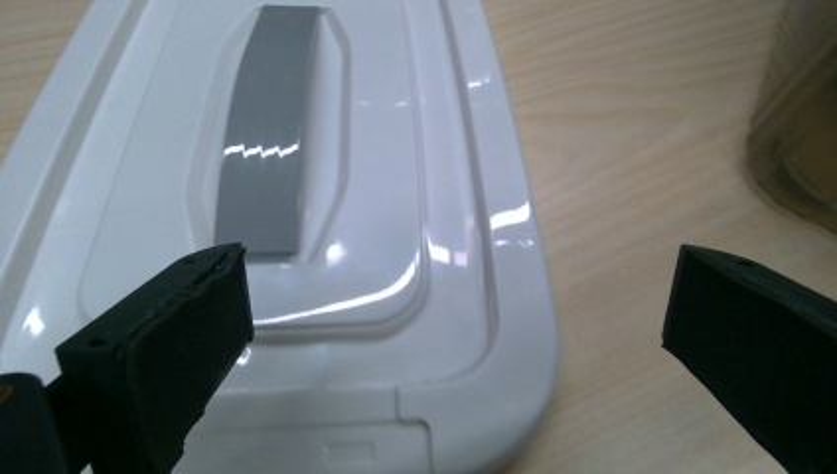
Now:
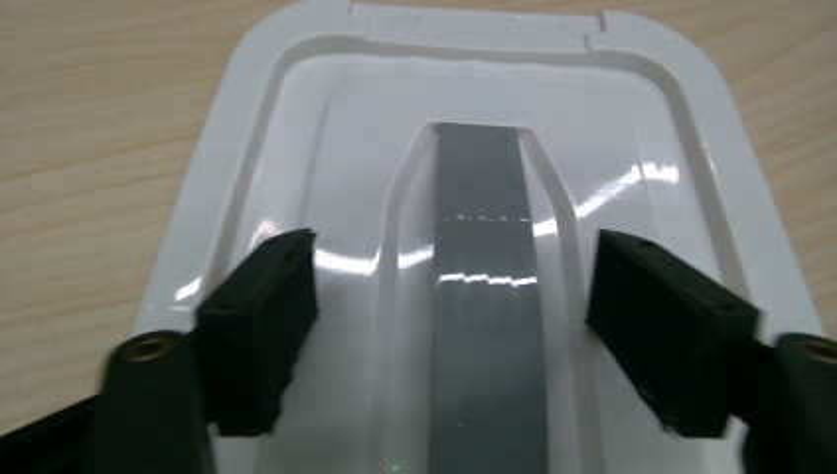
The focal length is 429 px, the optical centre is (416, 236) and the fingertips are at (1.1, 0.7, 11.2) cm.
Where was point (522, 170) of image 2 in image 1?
[314, 48]
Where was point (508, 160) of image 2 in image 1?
[304, 40]
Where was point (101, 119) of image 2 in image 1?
out of view
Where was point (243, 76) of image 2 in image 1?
out of view
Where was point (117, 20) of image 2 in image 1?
out of view
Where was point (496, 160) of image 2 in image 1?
[295, 40]
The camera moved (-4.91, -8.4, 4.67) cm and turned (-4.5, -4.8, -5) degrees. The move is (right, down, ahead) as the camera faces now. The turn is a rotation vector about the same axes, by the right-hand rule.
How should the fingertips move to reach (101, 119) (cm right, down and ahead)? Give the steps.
Same point in image 1: out of view, so can't triangulate
Depth by eye: about 14.4 cm
Right of the camera = (x - centre x) * depth / focal length = (101 - 416) * 14.4 / 429 = -10.6 cm
Down from the camera = (y - centre y) * depth / focal length = (119 - 236) * 14.4 / 429 = -3.9 cm
Offset = (right, down, depth) - fingertips = (-10.6, -3.9, 14.4) - (1.1, 0.7, 11.2) = (-11.7, -4.6, 3.2) cm
Between the fingers? no
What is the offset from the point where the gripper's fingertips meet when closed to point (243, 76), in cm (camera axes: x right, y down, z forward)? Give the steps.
Same point in image 1: out of view, so can't triangulate
Depth by eye: about 14.0 cm
Right of the camera = (x - centre x) * depth / focal length = (243 - 416) * 14.0 / 429 = -5.6 cm
Down from the camera = (y - centre y) * depth / focal length = (76 - 236) * 14.0 / 429 = -5.2 cm
Offset = (right, down, depth) - fingertips = (-5.6, -5.2, 14.0) - (1.1, 0.7, 11.2) = (-6.7, -5.9, 2.8) cm
Between the fingers? no
